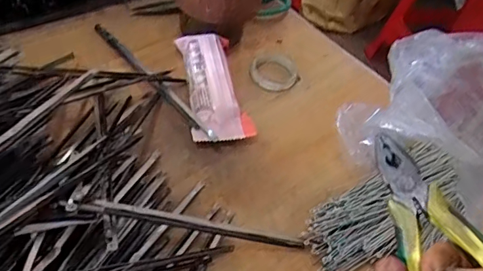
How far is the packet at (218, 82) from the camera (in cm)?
42.6
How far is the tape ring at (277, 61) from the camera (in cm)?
47.5
